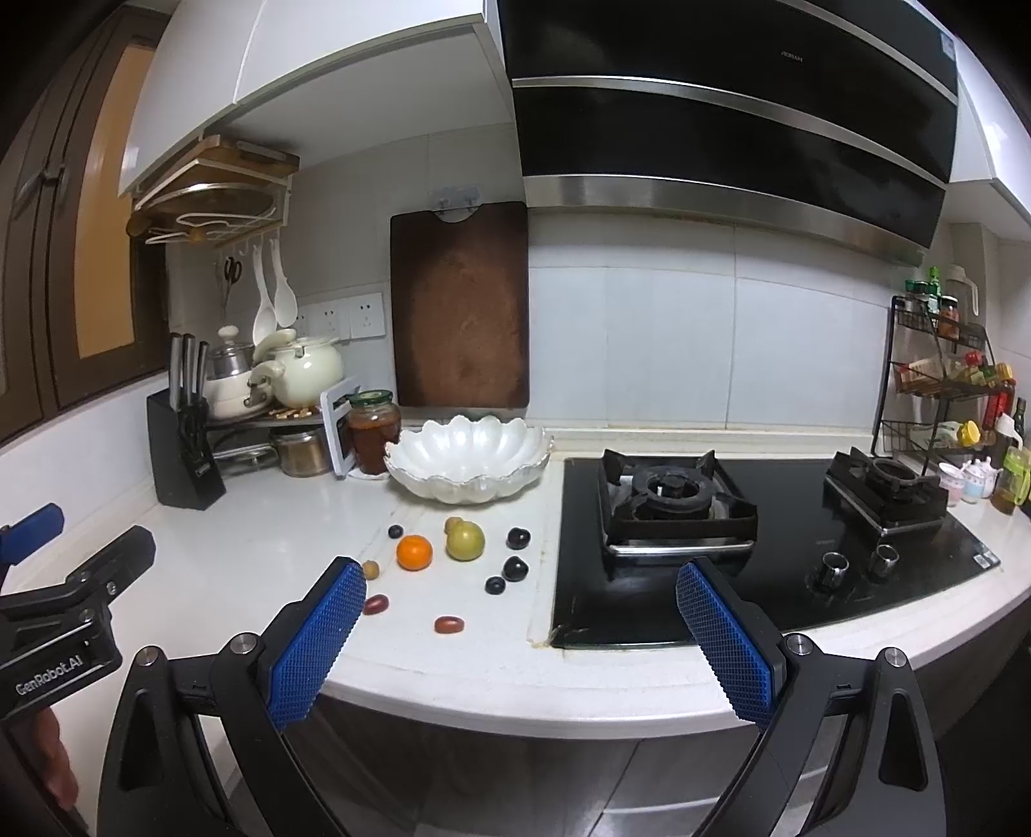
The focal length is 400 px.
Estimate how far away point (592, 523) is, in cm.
53.6
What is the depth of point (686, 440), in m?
0.75
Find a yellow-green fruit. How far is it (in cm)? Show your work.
Pixel: (467, 541)
Endpoints: (462, 561), (468, 521)
Apparent size = √((468 − 462)² + (561 − 521)²) = 40 px
True size ≈ 4.9 cm
Depth = focal length × true size ÷ apparent size = 400 × 4.9 ÷ 40 = 49.0 cm
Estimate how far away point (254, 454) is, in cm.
70.6
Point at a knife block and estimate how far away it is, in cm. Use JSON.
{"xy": [187, 481], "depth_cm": 54.4}
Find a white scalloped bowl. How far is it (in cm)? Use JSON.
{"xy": [463, 460], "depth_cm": 74.3}
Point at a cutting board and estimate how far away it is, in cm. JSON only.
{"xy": [459, 280], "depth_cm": 68.6}
